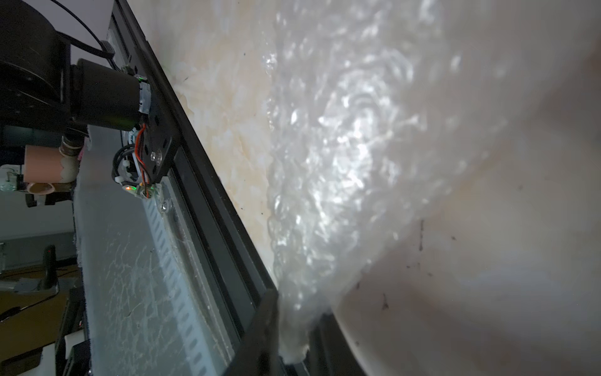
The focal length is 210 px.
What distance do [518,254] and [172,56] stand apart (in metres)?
0.341

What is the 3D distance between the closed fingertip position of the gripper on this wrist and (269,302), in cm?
1.8

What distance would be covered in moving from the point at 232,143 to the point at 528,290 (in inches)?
7.15

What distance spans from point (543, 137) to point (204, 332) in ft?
0.796

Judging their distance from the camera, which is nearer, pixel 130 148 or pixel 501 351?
pixel 501 351

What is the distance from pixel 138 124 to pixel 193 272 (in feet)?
0.586

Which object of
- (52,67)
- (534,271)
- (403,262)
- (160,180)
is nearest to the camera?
(534,271)

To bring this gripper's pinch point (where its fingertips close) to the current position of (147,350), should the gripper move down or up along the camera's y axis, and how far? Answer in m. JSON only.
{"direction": "down", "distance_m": 0.141}

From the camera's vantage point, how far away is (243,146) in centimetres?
16.9

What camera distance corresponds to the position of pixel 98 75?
0.712ft

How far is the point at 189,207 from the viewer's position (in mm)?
216

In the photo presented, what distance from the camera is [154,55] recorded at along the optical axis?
0.303 metres

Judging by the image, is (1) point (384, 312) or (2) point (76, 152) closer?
(1) point (384, 312)

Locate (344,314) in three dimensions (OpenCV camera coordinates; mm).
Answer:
(26, 64, 110)

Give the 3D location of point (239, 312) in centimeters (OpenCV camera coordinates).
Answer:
(-4.1, 9.2, 16.0)

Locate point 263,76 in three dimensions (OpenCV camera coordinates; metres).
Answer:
(-0.023, -0.074, 0.158)

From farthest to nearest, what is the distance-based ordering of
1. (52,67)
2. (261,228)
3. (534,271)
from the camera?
(52,67), (261,228), (534,271)

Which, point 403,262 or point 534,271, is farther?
point 403,262

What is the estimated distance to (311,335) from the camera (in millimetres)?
79

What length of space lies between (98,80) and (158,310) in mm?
242

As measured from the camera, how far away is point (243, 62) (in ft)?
0.569

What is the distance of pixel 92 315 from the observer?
431 mm

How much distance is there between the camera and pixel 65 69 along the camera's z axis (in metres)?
0.192

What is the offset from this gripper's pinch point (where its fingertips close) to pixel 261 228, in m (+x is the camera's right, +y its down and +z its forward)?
(-0.024, -0.020, 0.057)

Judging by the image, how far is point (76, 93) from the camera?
199 mm

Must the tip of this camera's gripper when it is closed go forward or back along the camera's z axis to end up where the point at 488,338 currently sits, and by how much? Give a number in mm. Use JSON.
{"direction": "back", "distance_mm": 19}
